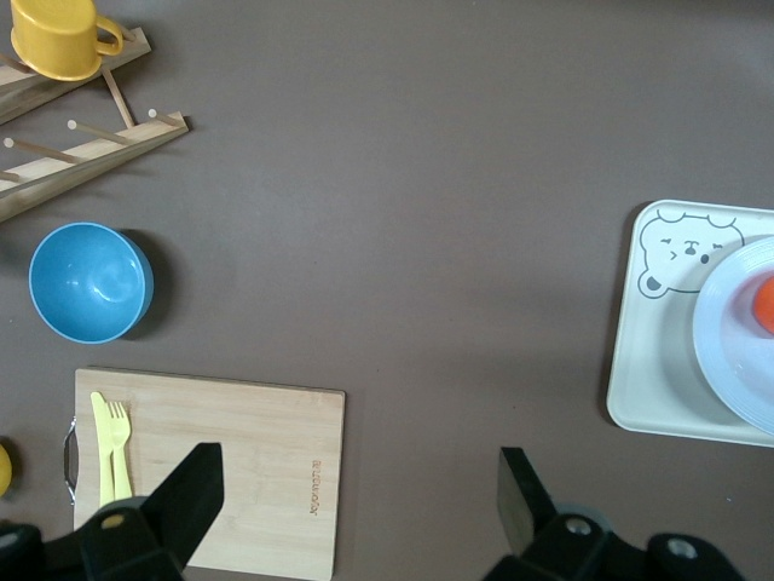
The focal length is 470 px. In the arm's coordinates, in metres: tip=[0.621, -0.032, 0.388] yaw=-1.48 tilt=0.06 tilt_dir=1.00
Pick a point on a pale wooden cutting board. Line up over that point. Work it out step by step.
Pale wooden cutting board: at (278, 432)
Going straight down, the gripper lands at: (399, 331)
Gap right in the image ≈ -0.146 m
Gap up in the image ≈ -0.119 m
Image right, in the arm's axes = (cos(yaw), sin(yaw)) = (cos(-1.48), sin(-1.48)) = (0.091, -0.996)
Image up, in the arm's axes = (-sin(yaw), cos(yaw)) = (0.996, 0.091)
Move = gap right × image right + gap up × image up = -0.146 × (0.091, -0.996) + (-0.119) × (0.996, 0.091) = (-0.132, 0.135) m
Goal = tip + move = (0.621, -0.032) + (-0.132, 0.135) = (0.489, 0.103) m
Length of the move = √((-0.132)² + 0.135²) = 0.189 m
Lined up already (within 0.02 m)? 0.189 ≥ 0.02, so no
